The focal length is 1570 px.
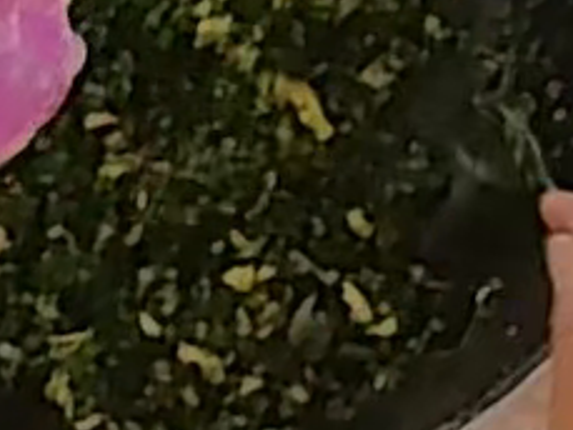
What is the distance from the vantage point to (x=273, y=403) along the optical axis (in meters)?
0.559

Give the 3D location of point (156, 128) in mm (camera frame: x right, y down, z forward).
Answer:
(-48, -32, 579)

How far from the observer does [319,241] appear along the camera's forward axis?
0.590m

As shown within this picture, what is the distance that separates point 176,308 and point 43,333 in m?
0.047

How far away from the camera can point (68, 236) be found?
563 millimetres

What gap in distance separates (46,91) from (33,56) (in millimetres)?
13

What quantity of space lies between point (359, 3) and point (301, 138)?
0.057 m

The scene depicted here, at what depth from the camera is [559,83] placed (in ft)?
1.921

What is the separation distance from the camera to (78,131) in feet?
1.868

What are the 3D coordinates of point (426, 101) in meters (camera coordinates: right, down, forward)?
(0.054, -0.044, 0.611)

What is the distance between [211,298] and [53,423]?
72mm

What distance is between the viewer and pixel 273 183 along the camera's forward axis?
577mm

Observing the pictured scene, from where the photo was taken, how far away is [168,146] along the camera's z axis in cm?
57.9

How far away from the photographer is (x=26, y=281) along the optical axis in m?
0.558

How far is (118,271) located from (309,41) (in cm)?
11.5

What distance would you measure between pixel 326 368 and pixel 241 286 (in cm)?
4.3

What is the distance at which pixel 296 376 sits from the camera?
1.830ft

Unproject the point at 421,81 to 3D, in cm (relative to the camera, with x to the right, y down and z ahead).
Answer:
(5.2, -5.2, 61.1)
